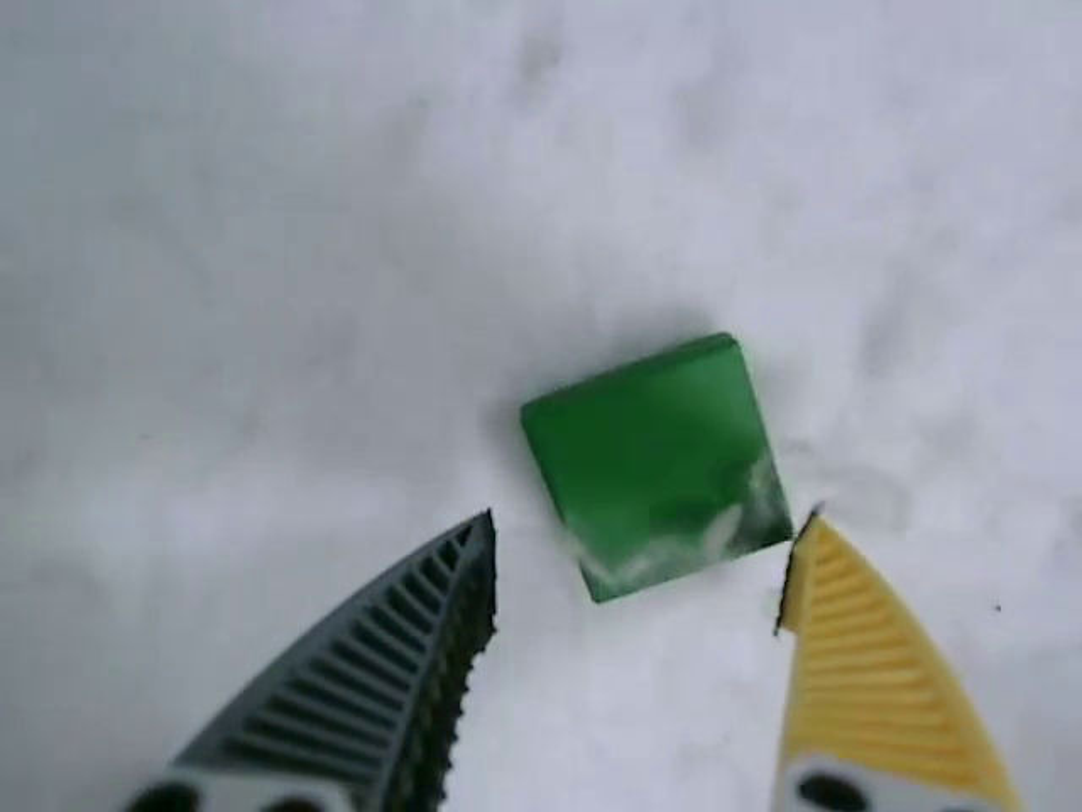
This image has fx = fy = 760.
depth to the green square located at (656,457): 12.0 cm
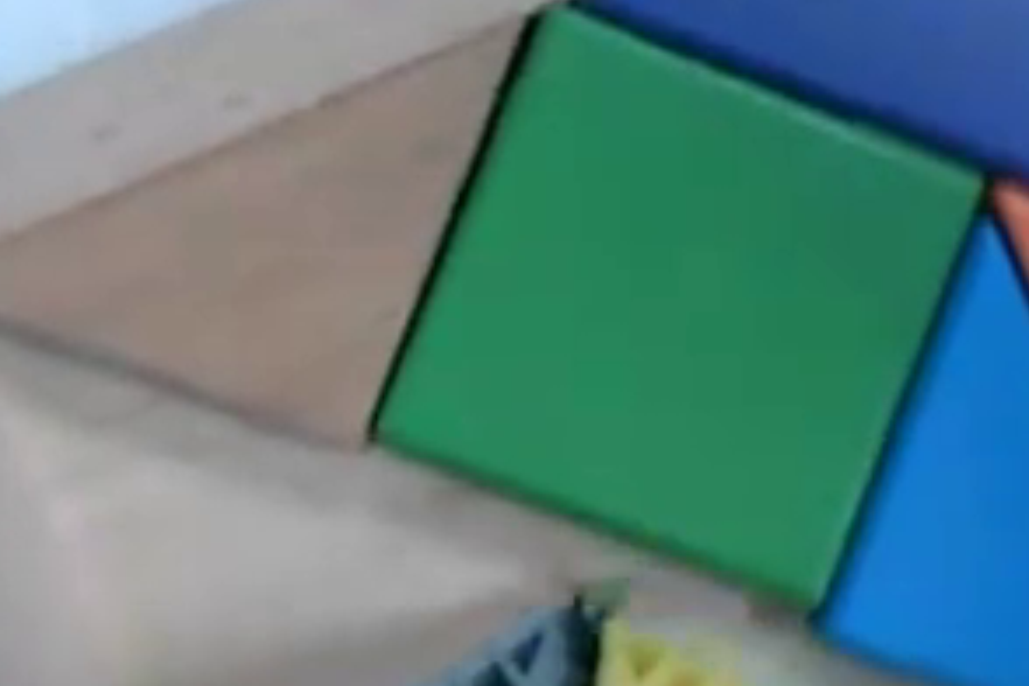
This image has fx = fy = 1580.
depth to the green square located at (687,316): 11.9 cm
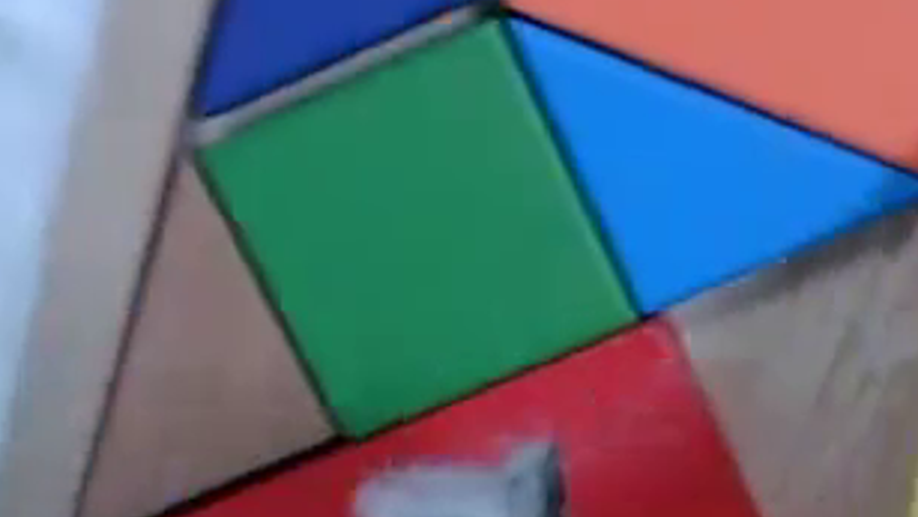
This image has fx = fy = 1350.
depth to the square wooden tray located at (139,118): 15.1 cm
